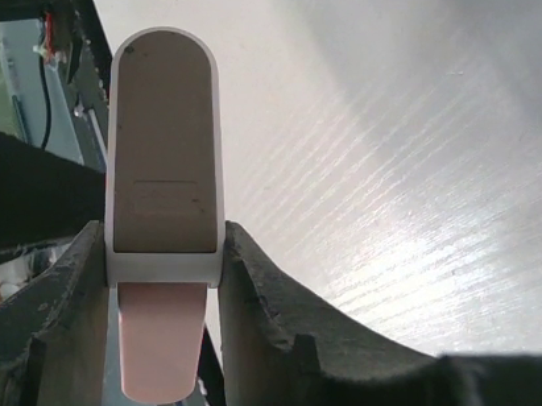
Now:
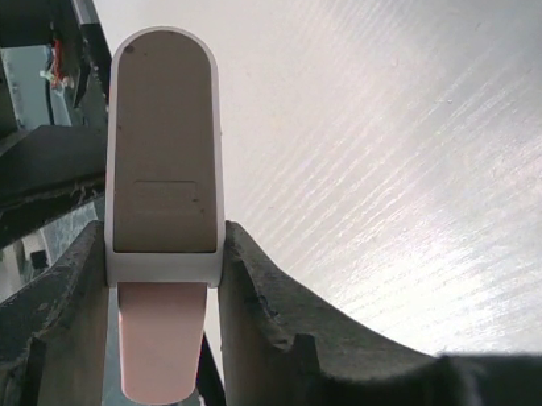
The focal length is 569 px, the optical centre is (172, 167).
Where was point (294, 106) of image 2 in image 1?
[291, 79]
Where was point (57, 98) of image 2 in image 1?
[51, 73]
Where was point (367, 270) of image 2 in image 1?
[369, 256]
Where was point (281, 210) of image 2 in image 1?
[278, 190]
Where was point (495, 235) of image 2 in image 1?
[510, 221]
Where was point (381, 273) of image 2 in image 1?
[384, 259]
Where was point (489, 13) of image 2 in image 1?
out of view
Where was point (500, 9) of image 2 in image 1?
out of view
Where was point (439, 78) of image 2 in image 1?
[450, 46]
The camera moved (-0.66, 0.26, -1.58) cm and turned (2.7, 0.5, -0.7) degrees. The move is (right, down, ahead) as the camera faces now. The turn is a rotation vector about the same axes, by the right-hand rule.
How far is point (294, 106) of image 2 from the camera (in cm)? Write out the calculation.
Same point in image 1: (291, 79)
Lens distortion: small
With the camera's turn undone = (291, 79) rotated by (-2.7, -0.5, 0.7) degrees = (286, 108)
Parallax in x = 286 - 294 = -8 px, too small to triangulate
Estimated depth ≈ 23.8 cm
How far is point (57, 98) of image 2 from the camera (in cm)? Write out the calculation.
Same point in image 1: (51, 73)
Lens distortion: small
With the camera's turn undone = (51, 73) rotated by (-2.7, -0.5, 0.7) degrees = (48, 99)
Parallax in x = 48 - 57 = -9 px, too small to triangulate
Estimated depth ≈ 65.4 cm
